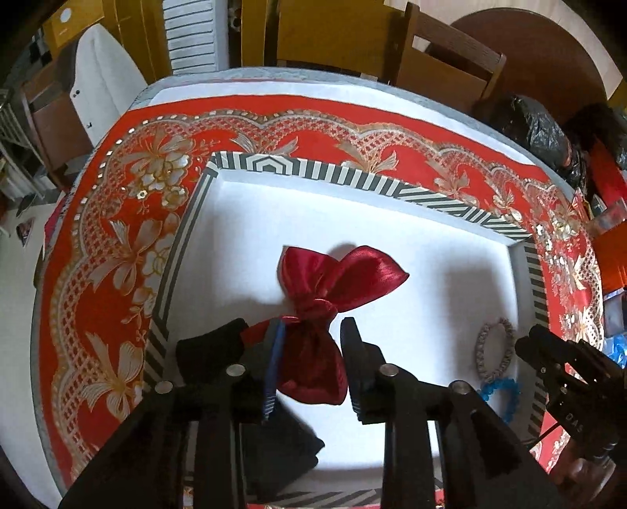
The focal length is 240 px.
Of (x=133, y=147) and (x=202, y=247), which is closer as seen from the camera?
(x=202, y=247)

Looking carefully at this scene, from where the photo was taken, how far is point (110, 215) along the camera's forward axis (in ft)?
0.538

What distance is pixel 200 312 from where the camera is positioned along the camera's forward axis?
0.490 feet

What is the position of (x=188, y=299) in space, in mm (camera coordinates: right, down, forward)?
(-85, 25, 147)

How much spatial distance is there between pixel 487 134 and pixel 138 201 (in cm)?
55.2

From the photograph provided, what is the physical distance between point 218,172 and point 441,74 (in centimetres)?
76.0

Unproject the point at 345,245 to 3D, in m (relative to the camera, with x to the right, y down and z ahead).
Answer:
(0.024, -0.013, 0.183)

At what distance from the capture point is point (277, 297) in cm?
16.2

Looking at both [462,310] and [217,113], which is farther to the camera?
[217,113]

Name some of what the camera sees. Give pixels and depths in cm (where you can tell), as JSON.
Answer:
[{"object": "blue beaded bracelet", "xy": [498, 391]}, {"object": "black pouch", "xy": [220, 348], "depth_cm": 12.1}, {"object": "pinkish beaded bracelet", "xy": [489, 352]}, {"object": "red satin pouch", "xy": [329, 289], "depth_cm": 15.2}]

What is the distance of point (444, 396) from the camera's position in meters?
0.064

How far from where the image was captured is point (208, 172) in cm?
15.6

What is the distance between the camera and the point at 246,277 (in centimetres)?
16.4

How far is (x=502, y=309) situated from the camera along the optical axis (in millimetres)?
186

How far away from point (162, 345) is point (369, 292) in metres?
0.134

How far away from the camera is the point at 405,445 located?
45 mm

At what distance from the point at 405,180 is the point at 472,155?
0.168 metres

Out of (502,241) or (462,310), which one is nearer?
(462,310)
